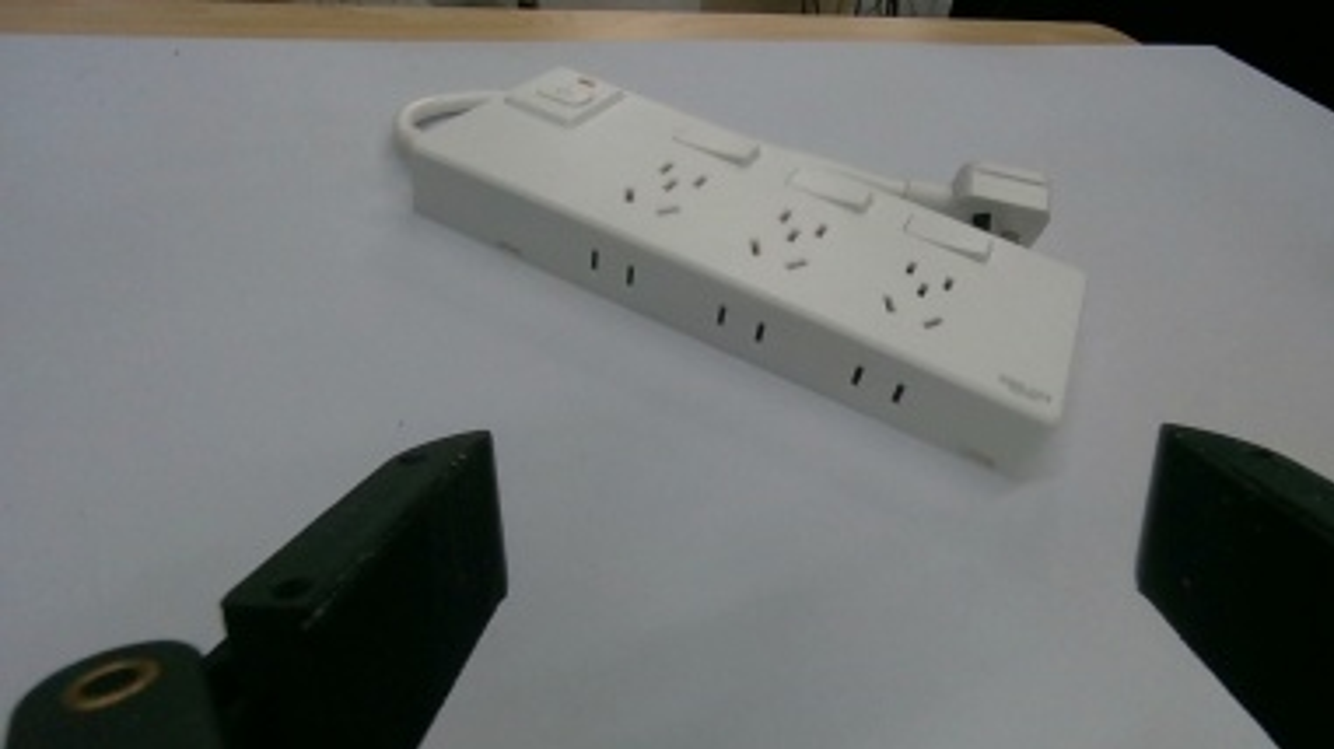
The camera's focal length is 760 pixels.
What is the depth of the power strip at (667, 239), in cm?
24.1
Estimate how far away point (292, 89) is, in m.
0.293
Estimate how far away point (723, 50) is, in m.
0.400
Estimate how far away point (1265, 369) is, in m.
0.285
